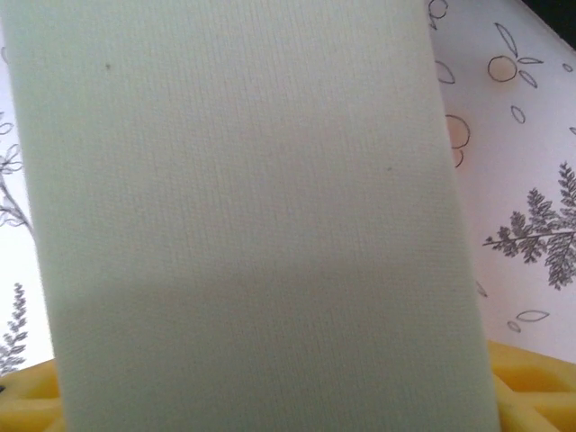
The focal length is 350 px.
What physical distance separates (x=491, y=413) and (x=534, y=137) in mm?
84

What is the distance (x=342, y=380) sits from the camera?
0.176 ft

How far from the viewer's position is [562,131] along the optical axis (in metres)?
0.103

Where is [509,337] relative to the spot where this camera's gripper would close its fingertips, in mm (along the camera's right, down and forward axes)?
(64, 2, 10)

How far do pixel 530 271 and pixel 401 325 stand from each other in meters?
0.073

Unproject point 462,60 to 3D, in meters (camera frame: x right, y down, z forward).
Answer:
(0.051, -0.047, 0.104)

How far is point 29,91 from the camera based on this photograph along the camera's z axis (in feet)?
0.172

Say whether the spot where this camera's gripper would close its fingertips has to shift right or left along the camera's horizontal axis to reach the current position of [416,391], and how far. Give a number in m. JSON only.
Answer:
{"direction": "right", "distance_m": 0.018}

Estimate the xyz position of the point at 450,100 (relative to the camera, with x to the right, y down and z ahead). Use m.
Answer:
(0.048, -0.035, 0.104)

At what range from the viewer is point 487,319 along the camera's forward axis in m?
0.104

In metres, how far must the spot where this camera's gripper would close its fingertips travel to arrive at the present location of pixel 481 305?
0.057

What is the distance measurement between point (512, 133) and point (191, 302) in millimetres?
103

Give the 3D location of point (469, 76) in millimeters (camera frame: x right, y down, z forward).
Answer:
(53, -42, 104)

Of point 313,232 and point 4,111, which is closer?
point 313,232

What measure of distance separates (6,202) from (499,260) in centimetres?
15.1

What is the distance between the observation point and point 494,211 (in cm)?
10.4

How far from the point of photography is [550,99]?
0.339 ft

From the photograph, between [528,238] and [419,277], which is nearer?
[419,277]

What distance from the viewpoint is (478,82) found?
0.104m

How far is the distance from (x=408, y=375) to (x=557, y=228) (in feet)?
0.268

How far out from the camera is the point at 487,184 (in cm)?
10.4

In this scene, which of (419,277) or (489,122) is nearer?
(419,277)

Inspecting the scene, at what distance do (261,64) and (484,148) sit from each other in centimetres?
8.0

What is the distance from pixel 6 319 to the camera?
0.349 feet
